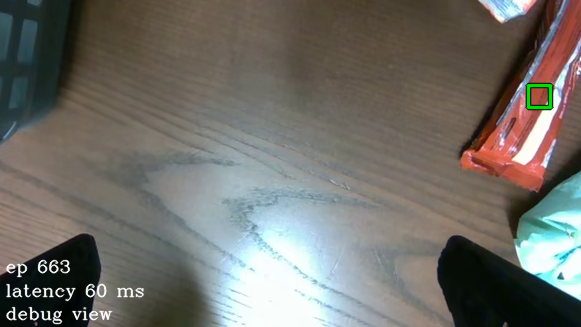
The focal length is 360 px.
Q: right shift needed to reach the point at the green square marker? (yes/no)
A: yes
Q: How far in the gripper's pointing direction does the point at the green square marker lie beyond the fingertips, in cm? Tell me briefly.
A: 13.5 cm.
